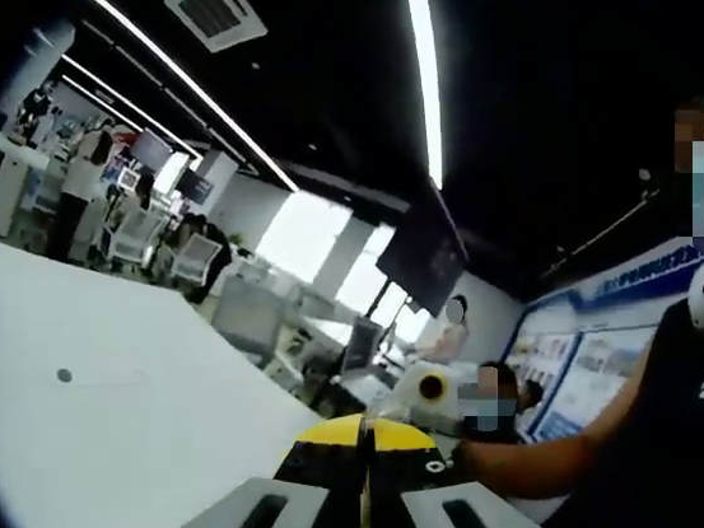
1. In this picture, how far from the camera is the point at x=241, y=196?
Somewhere near 588 centimeters.
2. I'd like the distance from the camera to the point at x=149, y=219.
It's 199 centimeters away.
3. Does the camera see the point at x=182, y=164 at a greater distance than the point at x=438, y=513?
Yes
